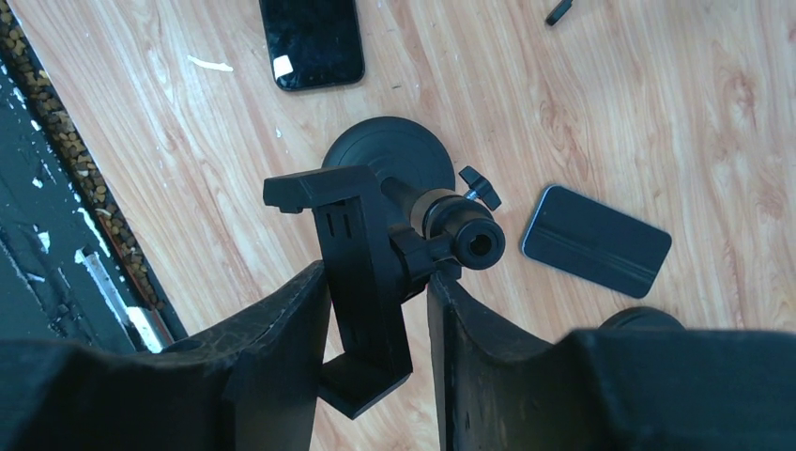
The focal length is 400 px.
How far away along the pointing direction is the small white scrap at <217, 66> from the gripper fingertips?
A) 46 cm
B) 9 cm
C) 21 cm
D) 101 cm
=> C
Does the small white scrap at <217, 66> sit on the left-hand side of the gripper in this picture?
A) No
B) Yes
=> B
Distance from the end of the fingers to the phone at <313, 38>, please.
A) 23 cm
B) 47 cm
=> A
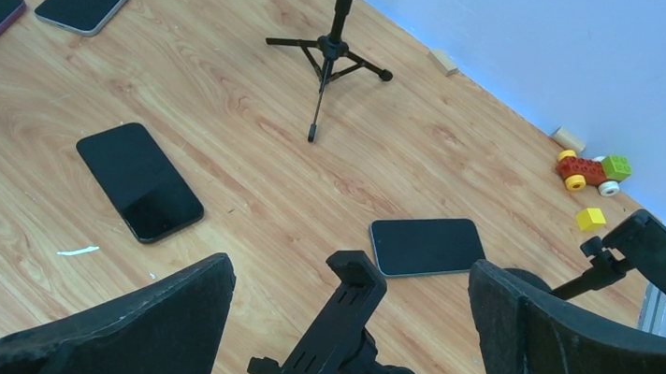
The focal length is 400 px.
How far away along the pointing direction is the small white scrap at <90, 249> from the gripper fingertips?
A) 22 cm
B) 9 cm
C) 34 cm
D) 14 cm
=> D
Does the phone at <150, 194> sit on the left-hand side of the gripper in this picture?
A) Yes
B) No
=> A
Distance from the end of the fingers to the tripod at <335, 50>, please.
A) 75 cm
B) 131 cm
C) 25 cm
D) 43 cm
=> D
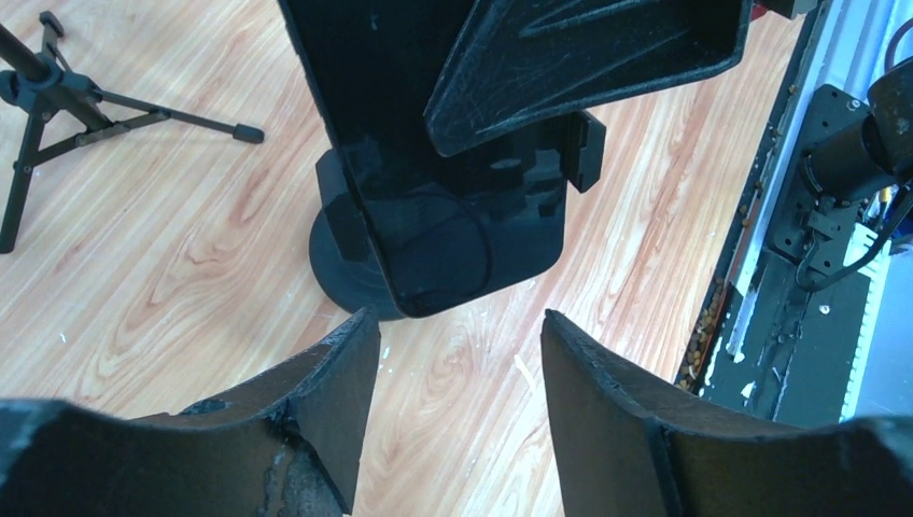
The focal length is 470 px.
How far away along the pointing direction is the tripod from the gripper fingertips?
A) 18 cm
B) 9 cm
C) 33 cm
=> A
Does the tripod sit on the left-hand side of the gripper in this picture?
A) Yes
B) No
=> A
